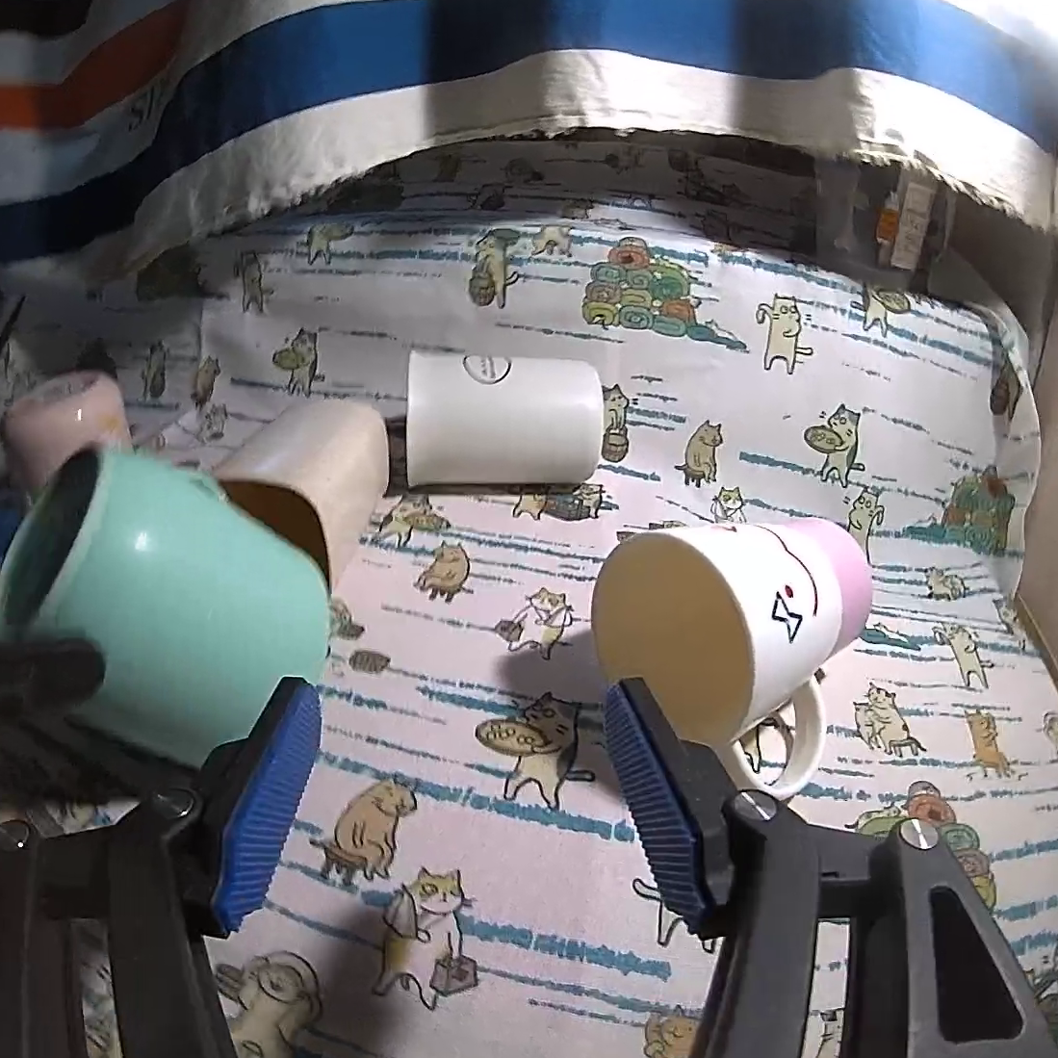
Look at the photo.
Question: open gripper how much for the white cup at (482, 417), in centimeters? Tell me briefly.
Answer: A grasp on the white cup at (482, 417) requires a jaw opening of about 7.3cm.

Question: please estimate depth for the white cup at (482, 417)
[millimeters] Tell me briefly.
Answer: The distance between the lens and the white cup at (482, 417) is 317mm.

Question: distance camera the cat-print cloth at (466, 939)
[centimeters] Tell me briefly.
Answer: Relative to the camera, the cat-print cloth at (466, 939) sits at a depth of 14.5cm.

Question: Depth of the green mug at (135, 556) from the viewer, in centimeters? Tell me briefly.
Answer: The green mug at (135, 556) has a depth from the camera of 13.3cm.

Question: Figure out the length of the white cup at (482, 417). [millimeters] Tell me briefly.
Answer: The actual length of the white cup at (482, 417) is close to 109mm.

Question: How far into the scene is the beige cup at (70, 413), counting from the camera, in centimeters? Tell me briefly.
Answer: The depth of the beige cup at (70, 413) is 26.5cm.

